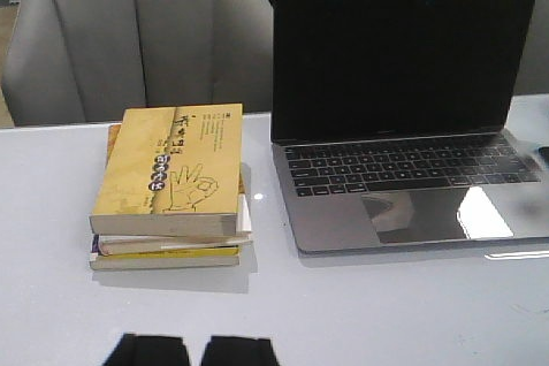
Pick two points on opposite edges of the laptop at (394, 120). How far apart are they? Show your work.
Real size ≈ 29.9 cm
Edges: (271, 128), (507, 113)
Size in the image = √((507 - 271)² + (128 - 113)²) = 236 px
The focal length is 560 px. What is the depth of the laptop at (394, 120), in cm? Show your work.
Depth = focal length · real size / size in the image = 560 · 29.9 / 236 = 70.9 cm
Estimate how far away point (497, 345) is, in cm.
49.1
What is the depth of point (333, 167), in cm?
68.3
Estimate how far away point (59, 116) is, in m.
0.998
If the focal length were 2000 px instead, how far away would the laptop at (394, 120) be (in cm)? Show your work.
Depth = focal length · real size / size in the image = 2000 · 29.9 / 236 = 253.4 cm
